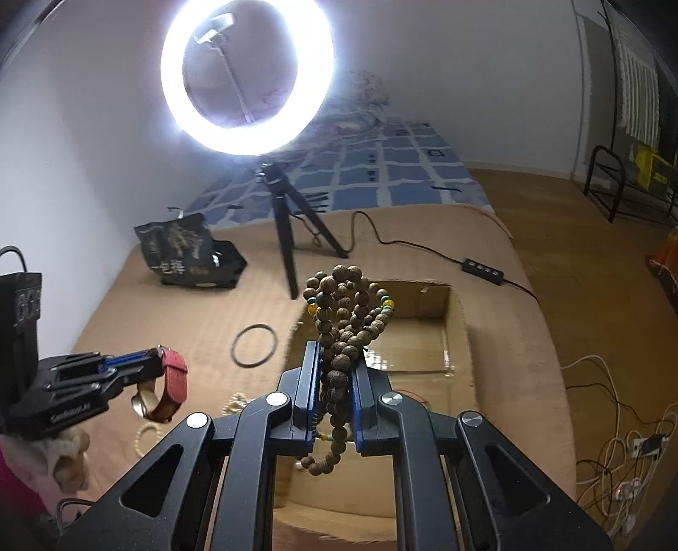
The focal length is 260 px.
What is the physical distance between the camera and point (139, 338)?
1.293ft

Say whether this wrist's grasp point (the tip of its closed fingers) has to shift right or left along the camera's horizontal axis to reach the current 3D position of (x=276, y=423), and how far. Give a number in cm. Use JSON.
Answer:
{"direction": "left", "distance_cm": 1.8}

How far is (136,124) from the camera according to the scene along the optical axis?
56.6 cm

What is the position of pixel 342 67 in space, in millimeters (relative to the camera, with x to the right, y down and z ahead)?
(49, -1168, 1067)

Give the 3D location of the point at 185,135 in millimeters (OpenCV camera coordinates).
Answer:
(-603, -592, 813)

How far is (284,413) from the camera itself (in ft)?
0.234

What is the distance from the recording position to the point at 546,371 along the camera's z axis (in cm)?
23.1

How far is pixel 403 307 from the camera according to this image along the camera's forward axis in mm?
314

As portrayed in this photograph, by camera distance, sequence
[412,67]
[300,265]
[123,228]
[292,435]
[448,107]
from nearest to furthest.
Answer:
[292,435], [300,265], [123,228], [412,67], [448,107]

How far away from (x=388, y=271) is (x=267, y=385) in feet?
0.813

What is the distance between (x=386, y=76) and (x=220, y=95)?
1279mm

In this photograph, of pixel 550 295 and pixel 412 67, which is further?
pixel 412 67

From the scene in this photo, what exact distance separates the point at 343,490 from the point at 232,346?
24.8 centimetres

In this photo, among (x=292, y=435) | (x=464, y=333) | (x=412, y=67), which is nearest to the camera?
(x=292, y=435)

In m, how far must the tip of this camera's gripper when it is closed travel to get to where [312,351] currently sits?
0.027

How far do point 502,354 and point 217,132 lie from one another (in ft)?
1.553

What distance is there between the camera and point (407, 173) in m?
0.692

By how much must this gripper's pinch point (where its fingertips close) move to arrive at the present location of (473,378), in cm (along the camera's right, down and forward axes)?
(12.2, 4.9, 6.6)

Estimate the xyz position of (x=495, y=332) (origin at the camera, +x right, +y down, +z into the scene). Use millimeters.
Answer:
(210, 67, 288)

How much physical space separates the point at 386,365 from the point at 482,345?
0.415 ft

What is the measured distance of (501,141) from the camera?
1194 millimetres

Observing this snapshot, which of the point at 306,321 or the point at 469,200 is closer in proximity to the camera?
the point at 306,321

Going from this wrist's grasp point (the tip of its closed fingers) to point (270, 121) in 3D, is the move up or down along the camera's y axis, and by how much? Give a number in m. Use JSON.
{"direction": "up", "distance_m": 0.228}

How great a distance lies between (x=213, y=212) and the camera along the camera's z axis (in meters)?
0.752

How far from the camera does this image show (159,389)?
310mm

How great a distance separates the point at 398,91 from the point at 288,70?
130.6 cm

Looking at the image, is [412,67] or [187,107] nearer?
[187,107]
